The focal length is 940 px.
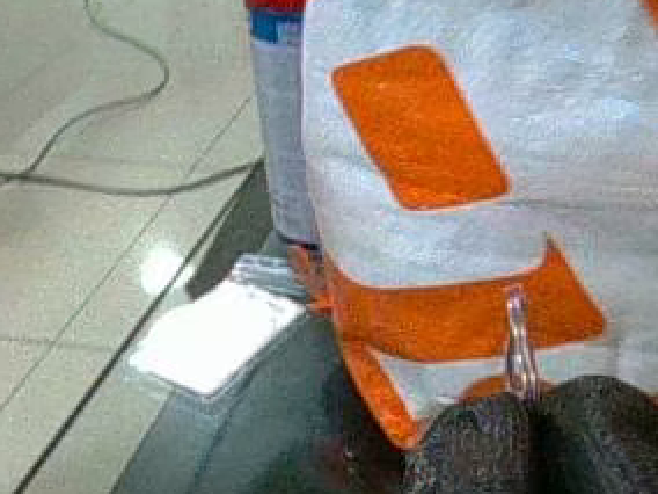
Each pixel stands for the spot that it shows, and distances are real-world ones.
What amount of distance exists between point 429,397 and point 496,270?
66 mm

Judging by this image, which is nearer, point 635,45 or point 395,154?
point 635,45

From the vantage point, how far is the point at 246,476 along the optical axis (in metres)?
0.394

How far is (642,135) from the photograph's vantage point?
264mm

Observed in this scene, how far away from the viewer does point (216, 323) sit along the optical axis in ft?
1.572

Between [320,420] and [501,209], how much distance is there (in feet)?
0.533

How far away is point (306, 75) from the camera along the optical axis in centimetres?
31.8

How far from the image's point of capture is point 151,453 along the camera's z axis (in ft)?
1.354

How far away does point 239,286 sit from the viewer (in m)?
0.502

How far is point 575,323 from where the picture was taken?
30.3cm

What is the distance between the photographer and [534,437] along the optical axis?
8.3 centimetres

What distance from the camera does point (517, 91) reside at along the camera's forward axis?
0.899ft

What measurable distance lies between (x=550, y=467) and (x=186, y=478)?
0.337m

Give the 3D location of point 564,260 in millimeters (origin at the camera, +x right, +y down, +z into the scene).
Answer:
(75, 5, 293)

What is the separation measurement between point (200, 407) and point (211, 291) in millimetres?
86

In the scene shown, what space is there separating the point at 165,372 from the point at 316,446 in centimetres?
9.1

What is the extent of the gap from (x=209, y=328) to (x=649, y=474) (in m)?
0.415

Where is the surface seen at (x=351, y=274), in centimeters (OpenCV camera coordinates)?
(0.9, 1.1, 33.7)

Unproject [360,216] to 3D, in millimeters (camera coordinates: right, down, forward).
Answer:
(11, -10, 321)
